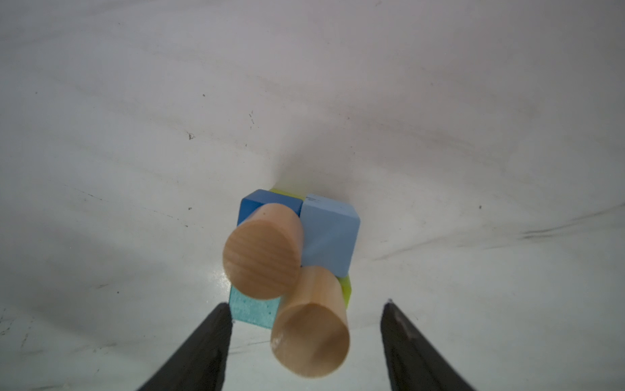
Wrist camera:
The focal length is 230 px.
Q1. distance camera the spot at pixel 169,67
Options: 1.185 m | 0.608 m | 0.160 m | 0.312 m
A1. 0.160 m

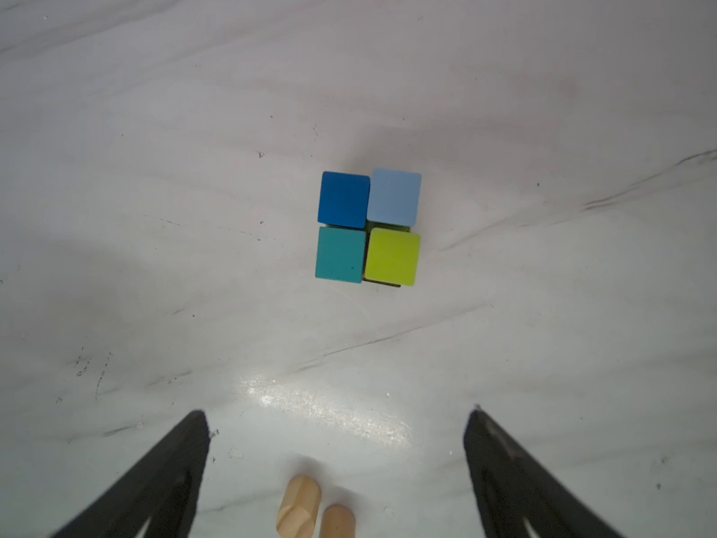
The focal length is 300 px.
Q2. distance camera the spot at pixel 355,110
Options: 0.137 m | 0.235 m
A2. 0.235 m

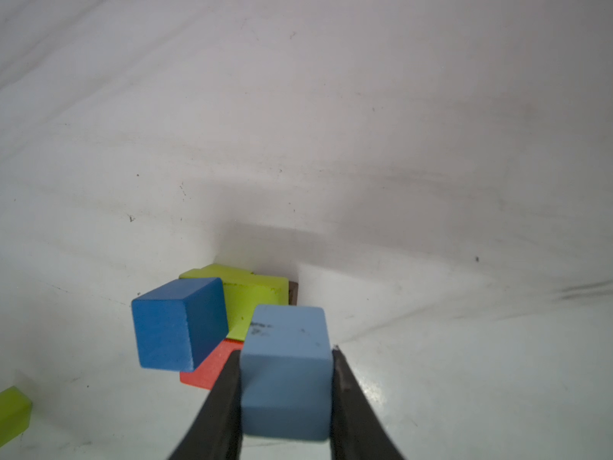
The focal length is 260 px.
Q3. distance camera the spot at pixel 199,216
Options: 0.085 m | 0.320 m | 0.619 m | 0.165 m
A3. 0.165 m

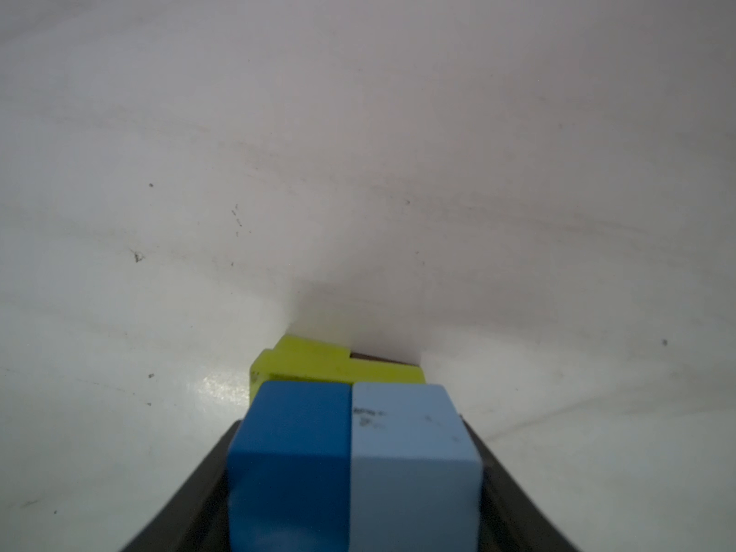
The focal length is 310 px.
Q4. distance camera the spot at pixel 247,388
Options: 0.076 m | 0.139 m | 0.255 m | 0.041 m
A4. 0.139 m

